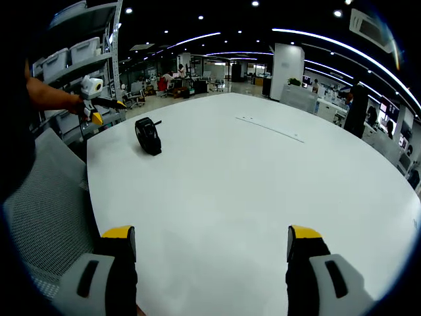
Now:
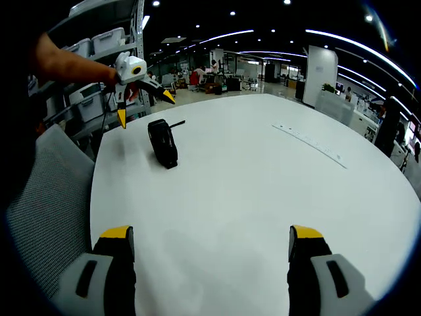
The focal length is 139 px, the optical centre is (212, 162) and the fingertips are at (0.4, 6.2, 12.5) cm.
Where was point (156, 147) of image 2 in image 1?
[142, 142]
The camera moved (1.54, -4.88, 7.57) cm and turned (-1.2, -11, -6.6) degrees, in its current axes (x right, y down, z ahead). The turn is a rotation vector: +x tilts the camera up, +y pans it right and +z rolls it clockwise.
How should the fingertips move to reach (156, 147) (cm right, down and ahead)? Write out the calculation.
Same point in image 1: (142, 142)
Lens distortion: too large to triangulate
Depth by eye ≈ 27.9 cm
Right of the camera ≈ -12.0 cm
Down from the camera ≈ -3.4 cm
Offset = (right, down, depth) - fingertips = (-12.0, -3.4, 27.9) - (0.4, 6.2, 12.5) = (-12.4, -9.6, 15.4) cm
Between the fingers? no
